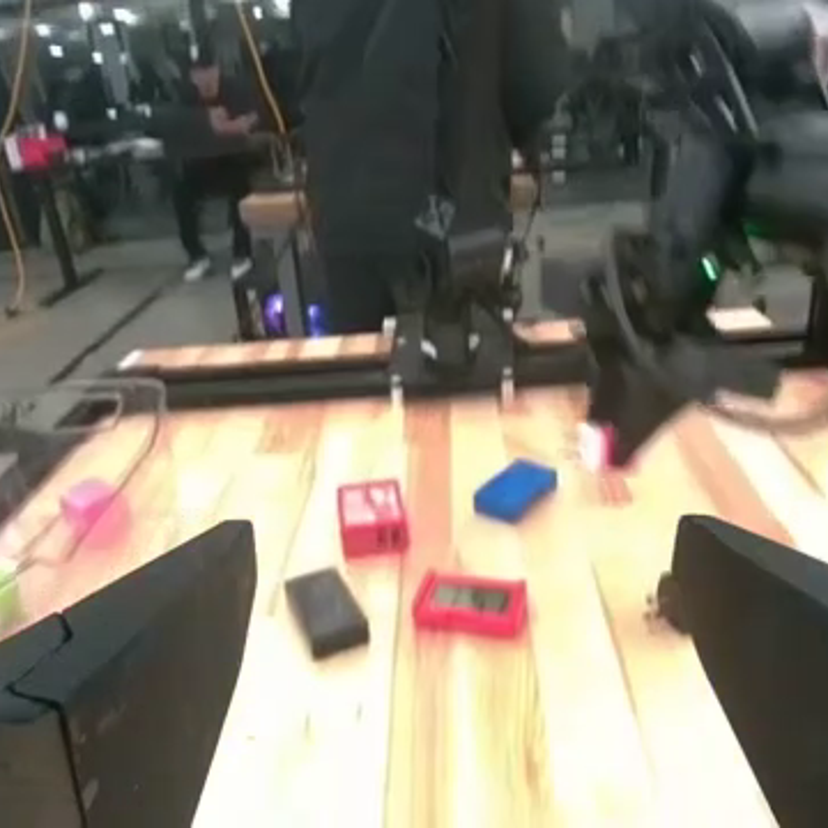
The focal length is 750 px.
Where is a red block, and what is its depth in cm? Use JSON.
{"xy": [369, 502], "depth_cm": 53.0}
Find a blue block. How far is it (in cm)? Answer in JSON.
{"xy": [523, 484], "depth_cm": 55.4}
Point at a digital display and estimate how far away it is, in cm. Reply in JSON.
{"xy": [456, 596], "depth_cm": 44.9}
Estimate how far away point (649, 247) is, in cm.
43.3
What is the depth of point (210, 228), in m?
4.49
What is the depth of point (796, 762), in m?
0.08
